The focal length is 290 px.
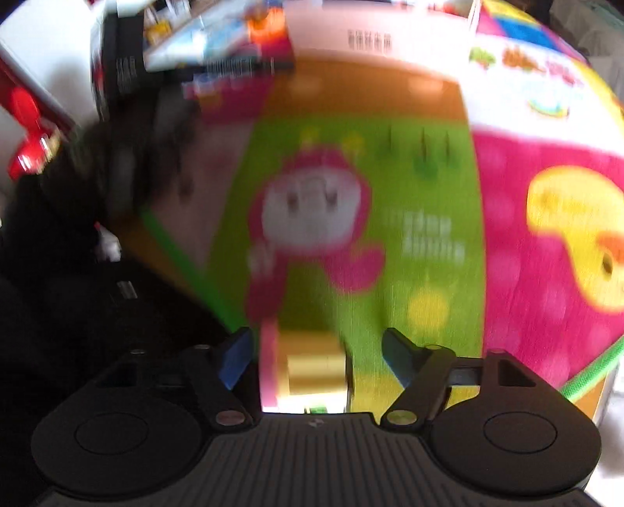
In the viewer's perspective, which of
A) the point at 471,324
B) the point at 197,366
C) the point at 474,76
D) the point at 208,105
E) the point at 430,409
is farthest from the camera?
the point at 208,105

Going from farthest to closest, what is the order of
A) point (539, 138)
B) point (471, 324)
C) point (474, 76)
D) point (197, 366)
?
point (474, 76), point (539, 138), point (471, 324), point (197, 366)

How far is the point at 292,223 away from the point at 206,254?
0.228ft

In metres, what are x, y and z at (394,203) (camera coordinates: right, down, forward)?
(0.052, -0.040, 0.188)

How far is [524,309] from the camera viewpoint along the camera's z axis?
146mm

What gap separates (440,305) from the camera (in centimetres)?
15.9

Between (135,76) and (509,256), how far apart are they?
11.99 inches

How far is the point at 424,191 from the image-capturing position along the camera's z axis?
187 millimetres

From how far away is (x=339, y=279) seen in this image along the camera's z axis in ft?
0.58

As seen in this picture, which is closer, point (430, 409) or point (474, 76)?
point (430, 409)

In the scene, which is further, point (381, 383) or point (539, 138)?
point (539, 138)

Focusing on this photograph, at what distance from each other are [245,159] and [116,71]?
5.62 inches

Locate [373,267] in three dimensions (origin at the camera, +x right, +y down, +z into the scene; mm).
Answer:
(35, 3, 176)

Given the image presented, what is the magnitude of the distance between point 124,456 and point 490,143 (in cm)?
27.1

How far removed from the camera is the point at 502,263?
15.9 cm

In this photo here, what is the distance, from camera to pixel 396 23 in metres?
0.20

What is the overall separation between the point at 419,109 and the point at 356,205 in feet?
0.38

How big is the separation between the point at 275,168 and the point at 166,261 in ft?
0.38

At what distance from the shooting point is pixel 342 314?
170 mm

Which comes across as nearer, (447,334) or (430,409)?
(430,409)

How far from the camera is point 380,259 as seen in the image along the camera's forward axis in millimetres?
177

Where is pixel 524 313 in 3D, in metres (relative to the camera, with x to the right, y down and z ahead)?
(0.130, 0.032, 0.145)

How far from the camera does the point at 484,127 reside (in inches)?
7.79
